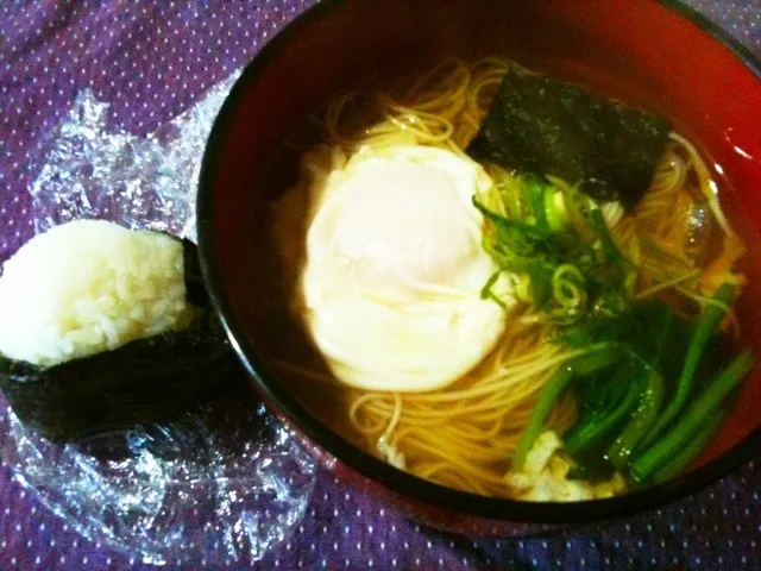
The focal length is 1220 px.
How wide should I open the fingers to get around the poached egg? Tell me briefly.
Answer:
About 5.2 centimetres.
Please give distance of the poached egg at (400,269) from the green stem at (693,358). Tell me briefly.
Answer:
About 8.0 centimetres, straight-line.
